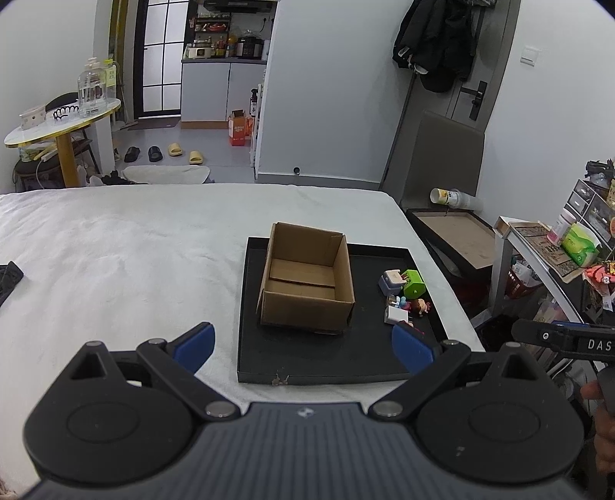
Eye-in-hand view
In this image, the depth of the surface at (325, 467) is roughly 0.04 m.
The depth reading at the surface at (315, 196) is 0.90 m.
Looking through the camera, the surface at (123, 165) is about 1.78 m away.
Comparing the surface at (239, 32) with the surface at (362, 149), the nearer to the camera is the surface at (362, 149).
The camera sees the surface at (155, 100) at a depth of 2.62 m.
